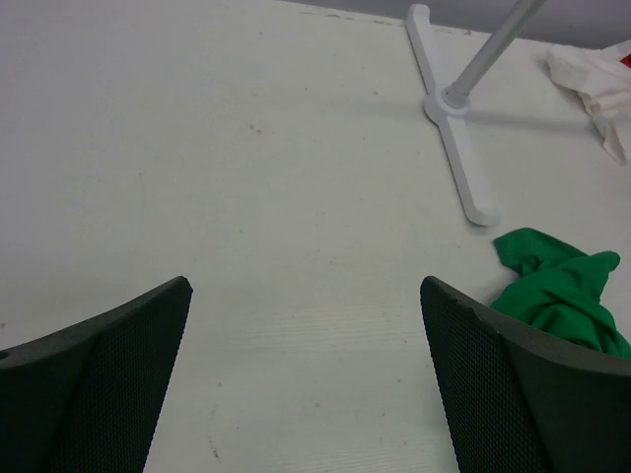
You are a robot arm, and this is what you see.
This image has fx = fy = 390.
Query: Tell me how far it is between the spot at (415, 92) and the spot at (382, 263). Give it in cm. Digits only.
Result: 27.6
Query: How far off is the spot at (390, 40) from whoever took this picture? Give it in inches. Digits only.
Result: 23.0
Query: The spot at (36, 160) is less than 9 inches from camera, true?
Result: no
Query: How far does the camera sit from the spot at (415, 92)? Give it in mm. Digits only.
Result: 552
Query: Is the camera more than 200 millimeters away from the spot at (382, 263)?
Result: yes
